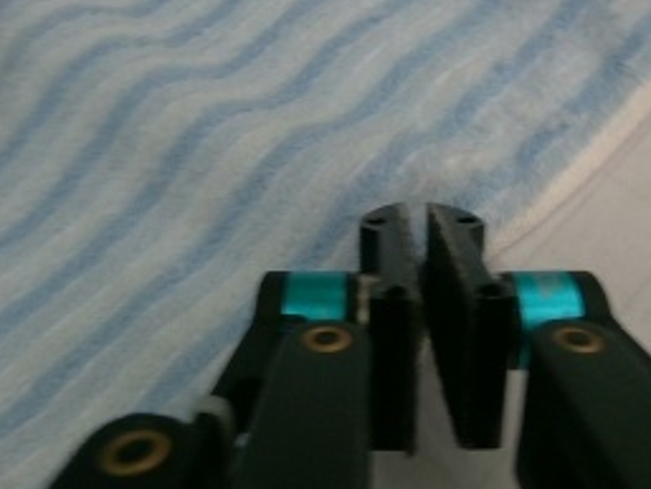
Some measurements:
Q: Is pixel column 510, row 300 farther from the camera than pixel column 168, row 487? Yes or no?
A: yes
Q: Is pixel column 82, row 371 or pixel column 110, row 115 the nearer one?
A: pixel column 82, row 371
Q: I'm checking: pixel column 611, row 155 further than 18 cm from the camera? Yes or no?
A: no
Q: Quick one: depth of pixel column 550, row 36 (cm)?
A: 13.5 cm
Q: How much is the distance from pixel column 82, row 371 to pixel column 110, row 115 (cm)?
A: 6.5 cm
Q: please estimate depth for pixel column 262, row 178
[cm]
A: 12.7 cm
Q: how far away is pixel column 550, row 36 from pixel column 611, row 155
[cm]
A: 3.7 cm
